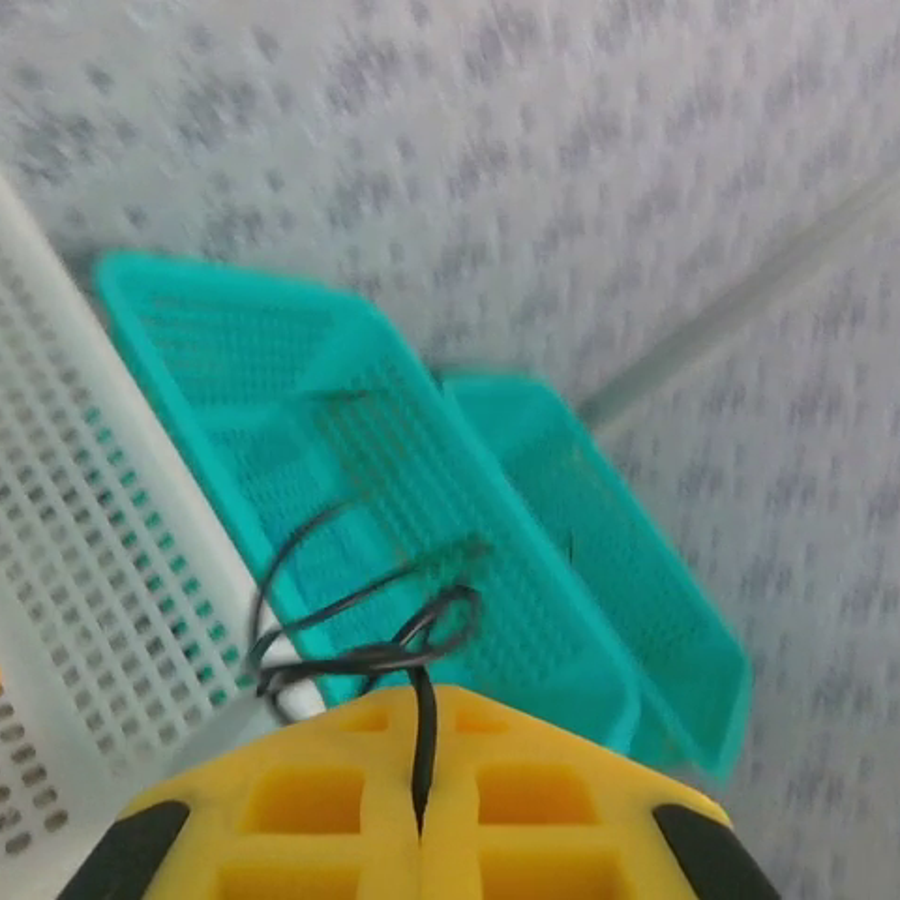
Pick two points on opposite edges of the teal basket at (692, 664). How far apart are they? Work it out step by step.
Physical size ~ 37.7 cm
Edge pixels: (520, 377), (724, 774)
Size in the image = sqrt((724 - 520)**2 + (774 - 377)**2) = 446 px
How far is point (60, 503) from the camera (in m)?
0.308
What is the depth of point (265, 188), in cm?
45.9
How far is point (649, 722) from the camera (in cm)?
50.0
